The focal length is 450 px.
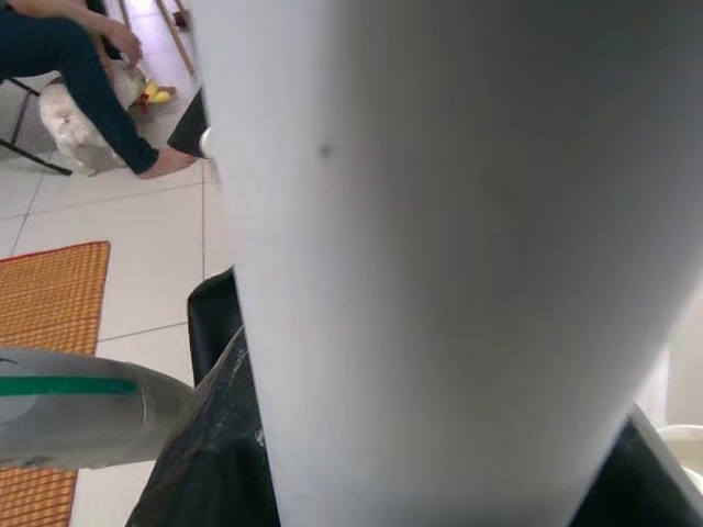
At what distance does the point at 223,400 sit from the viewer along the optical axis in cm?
6.3

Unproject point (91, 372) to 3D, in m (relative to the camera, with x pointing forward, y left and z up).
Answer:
(0.310, 0.182, -0.081)

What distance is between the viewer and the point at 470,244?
0.149ft

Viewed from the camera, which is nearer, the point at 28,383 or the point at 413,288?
the point at 413,288

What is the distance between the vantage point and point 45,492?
2.815 ft

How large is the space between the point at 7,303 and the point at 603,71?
1.410 meters

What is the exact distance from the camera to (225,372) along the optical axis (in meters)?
0.066

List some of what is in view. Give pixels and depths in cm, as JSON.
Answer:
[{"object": "orange mat", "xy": [44, 318], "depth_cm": 109.3}, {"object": "leg", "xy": [439, 265], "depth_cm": 4.7}]

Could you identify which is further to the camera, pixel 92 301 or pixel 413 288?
pixel 92 301

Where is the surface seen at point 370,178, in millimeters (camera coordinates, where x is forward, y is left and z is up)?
(43, -2, 8)

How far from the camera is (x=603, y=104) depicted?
0.131 ft

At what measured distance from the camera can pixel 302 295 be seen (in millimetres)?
51

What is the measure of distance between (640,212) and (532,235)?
11mm

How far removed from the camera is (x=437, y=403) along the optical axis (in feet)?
0.178

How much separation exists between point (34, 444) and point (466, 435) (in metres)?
0.333

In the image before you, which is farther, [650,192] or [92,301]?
[92,301]

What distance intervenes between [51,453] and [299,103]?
349 millimetres

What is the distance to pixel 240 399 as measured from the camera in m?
0.063
